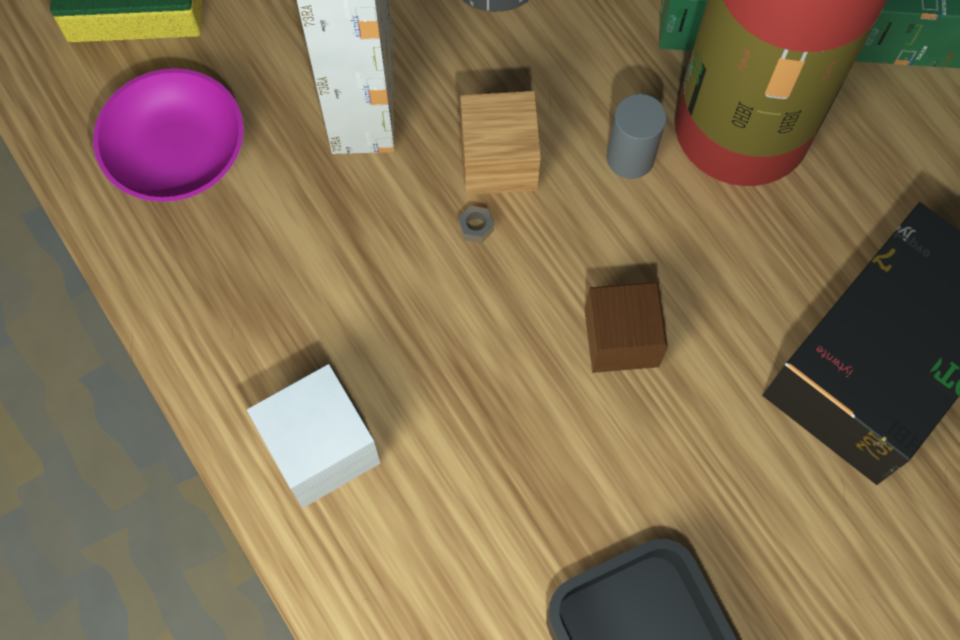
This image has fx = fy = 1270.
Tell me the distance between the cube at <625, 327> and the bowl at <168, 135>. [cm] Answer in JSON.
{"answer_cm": 31.4}
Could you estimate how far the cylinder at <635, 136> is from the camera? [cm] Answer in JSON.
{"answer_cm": 74.8}
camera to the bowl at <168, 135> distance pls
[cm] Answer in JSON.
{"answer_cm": 80.2}
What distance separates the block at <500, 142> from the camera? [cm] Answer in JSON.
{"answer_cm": 75.5}
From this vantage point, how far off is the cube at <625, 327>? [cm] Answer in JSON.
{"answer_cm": 72.0}
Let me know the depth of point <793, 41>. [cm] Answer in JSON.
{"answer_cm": 64.2}
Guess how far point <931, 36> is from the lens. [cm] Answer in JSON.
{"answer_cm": 79.2}
